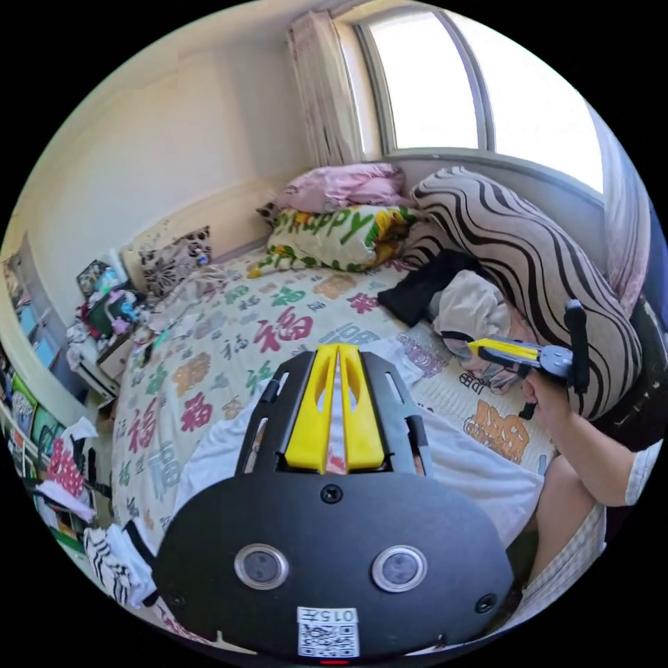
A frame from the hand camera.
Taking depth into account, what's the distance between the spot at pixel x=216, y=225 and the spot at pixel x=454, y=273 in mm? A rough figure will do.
The Euclidean distance from the spot at pixel x=216, y=225 to the spot at pixel x=454, y=273 measures 1710 millimetres.
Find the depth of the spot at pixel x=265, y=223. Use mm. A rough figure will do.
From the look of it, the spot at pixel x=265, y=223 is 1455 millimetres from the camera.
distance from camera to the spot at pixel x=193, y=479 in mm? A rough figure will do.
The distance between the lens and the spot at pixel x=193, y=479 is 326 millimetres.
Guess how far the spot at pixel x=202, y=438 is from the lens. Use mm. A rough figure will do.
The depth at the spot at pixel x=202, y=438 is 408 millimetres.
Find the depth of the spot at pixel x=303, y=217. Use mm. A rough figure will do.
The camera sees the spot at pixel x=303, y=217 at a depth of 992 millimetres.
